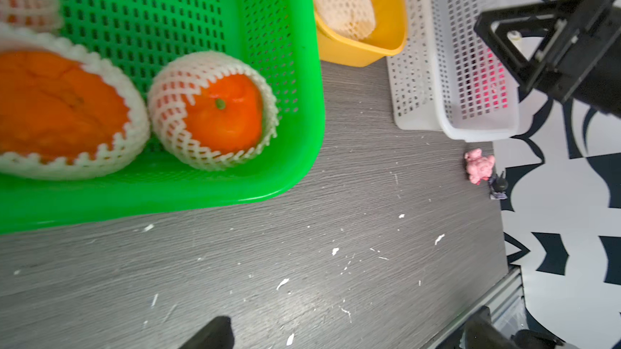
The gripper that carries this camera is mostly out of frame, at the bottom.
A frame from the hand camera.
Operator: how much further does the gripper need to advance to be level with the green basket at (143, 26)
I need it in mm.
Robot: about 179 millimetres
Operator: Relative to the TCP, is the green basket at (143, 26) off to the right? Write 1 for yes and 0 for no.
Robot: 0
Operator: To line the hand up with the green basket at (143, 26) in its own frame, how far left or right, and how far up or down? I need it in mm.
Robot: left by 168 millimetres; up by 116 millimetres
